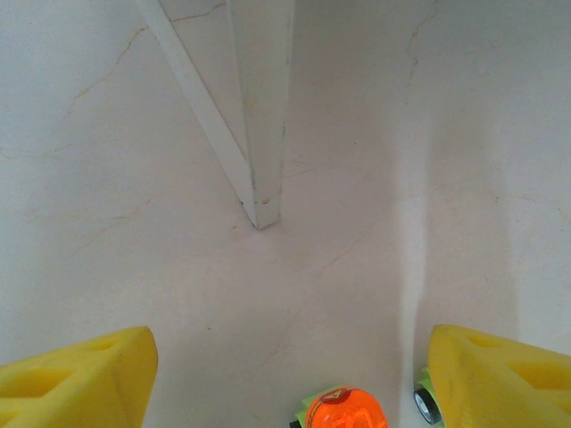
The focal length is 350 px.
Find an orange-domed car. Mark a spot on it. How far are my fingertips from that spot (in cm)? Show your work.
Where the fingertips would meet: at (291, 343), depth: about 9.4 cm
Orange-domed car: at (343, 412), depth: about 11.1 cm
Forward = object depth - fingertip depth = 11.1 - 9.4 = 1.7 cm
Right of the fingertips: about 1.7 cm
Down from the fingertips: about 2.8 cm
Total distance = sqrt(forward^2 + right^2 + down^2) = sqrt(1.7^2 + 1.7^2 + 2.8^2) = 3.7 cm
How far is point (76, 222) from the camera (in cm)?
15.9
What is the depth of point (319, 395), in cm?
13.1
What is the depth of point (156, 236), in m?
0.160
